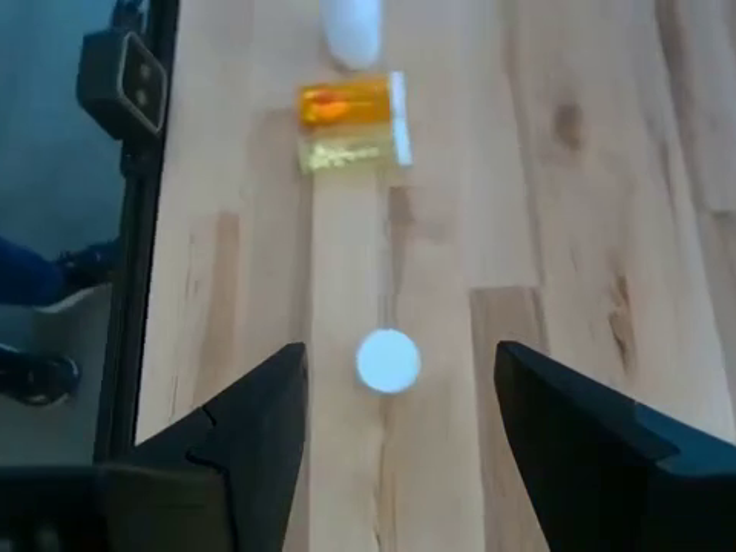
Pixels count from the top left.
how much behind the bottle at (388, 361) is point (63, 75)
[a] 70.7cm
[b] 118.8cm
b
depth from camera for point (431, 497)
[a] 49.2cm
[b] 25.2cm
b
How far off is the bottle at (388, 361) from point (32, 28)?
[a] 43.8cm
[b] 357.5cm
[c] 88.1cm
[d] 177.5cm
d
